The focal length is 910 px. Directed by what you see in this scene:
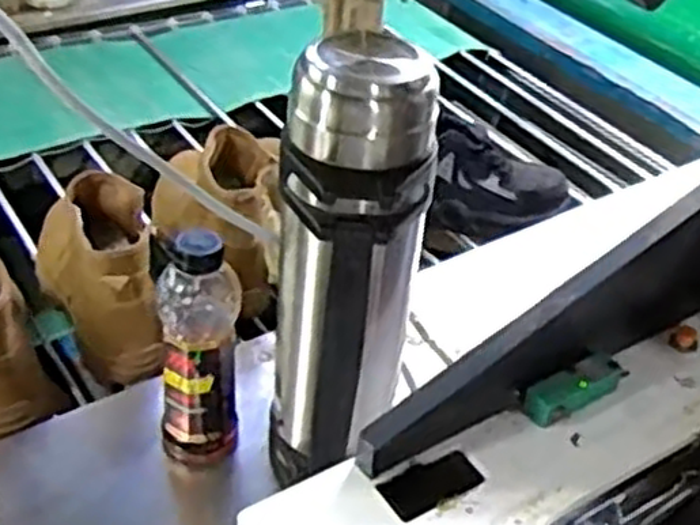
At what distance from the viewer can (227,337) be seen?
0.749m

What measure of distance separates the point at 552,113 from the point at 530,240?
0.541m

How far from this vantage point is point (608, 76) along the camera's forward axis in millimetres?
1442

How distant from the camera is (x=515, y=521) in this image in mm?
631

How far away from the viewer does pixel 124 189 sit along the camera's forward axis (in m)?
0.889

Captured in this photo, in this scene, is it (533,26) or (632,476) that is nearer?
(632,476)

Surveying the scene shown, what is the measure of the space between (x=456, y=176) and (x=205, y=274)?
48.2cm

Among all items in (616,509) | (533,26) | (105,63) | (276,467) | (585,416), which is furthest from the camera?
(533,26)

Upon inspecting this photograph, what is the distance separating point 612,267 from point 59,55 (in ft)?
2.988

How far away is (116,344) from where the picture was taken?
867 mm

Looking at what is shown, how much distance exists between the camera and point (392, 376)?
75.8cm

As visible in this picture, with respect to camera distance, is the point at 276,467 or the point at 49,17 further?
the point at 49,17

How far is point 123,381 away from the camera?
2.920 feet

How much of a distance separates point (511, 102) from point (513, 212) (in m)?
0.510

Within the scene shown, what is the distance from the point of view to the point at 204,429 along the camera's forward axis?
31.43 inches

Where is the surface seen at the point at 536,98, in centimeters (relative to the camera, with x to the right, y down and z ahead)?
(32.3, -28.4, 158.0)

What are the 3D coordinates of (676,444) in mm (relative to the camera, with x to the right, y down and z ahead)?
(249, 138, 693)

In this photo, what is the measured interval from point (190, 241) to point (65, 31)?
0.811m

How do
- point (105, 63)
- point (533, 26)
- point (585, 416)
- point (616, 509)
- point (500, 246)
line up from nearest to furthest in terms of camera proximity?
1. point (616, 509)
2. point (585, 416)
3. point (500, 246)
4. point (105, 63)
5. point (533, 26)

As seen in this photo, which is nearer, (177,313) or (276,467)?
(177,313)

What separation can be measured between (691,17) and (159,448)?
4.157 feet

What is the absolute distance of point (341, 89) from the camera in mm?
595

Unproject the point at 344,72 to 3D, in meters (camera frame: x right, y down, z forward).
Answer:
(-0.004, -0.127, 0.611)
